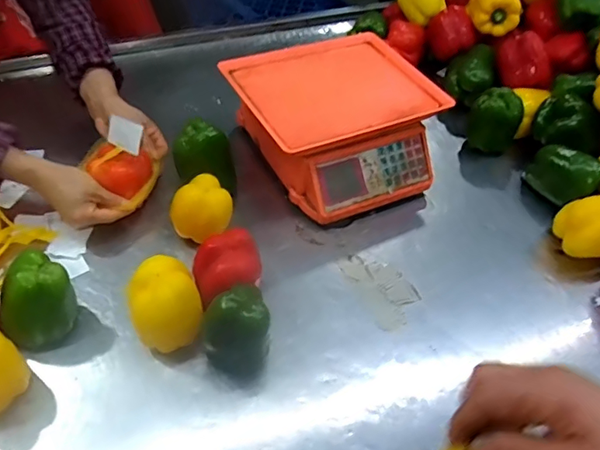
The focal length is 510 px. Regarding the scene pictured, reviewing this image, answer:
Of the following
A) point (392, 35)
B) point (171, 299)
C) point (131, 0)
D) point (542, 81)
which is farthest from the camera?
point (131, 0)

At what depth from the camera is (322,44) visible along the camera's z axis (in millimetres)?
854

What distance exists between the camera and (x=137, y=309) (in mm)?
551

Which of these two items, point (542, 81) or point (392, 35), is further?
point (392, 35)

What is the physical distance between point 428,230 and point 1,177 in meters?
0.584

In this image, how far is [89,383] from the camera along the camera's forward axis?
562 millimetres

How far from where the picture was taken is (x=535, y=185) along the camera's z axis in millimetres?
818

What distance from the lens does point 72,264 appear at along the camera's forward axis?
26.39 inches

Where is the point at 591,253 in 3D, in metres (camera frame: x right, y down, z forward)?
(0.411, 0.040, 0.714)

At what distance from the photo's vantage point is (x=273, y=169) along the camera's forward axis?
0.795m

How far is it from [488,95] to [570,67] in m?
0.179

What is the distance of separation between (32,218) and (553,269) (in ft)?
2.452

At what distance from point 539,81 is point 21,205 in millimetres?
866

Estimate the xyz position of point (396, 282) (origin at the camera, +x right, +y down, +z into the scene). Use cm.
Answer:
(13.2, 7.9, 69.4)

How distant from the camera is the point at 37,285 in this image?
0.540 m

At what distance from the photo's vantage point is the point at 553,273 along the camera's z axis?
0.739m

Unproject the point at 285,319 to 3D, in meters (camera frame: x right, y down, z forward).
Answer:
(-0.019, 0.120, 0.643)

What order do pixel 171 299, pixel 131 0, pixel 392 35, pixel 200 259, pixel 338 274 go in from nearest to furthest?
pixel 171 299
pixel 200 259
pixel 338 274
pixel 392 35
pixel 131 0

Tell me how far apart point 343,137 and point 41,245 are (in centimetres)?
43.7

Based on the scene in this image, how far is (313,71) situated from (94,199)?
0.389m

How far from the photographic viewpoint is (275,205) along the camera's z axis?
766 millimetres

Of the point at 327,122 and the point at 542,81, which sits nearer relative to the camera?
the point at 327,122

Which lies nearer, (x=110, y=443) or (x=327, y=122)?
(x=110, y=443)
